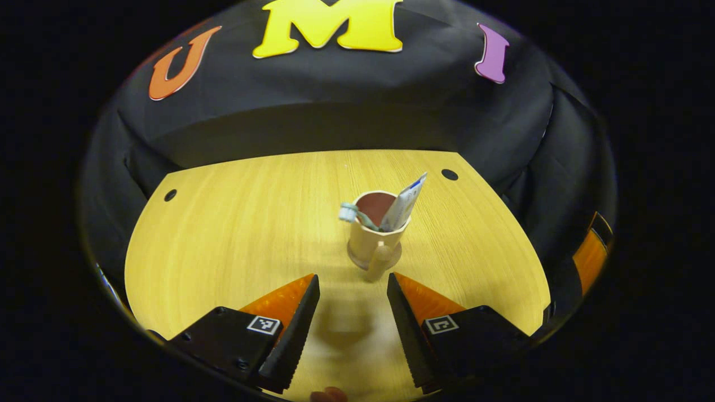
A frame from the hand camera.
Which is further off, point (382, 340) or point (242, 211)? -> point (242, 211)
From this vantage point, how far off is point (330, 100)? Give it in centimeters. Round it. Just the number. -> 31
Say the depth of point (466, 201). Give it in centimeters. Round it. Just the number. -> 41
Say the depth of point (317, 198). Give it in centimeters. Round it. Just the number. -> 38
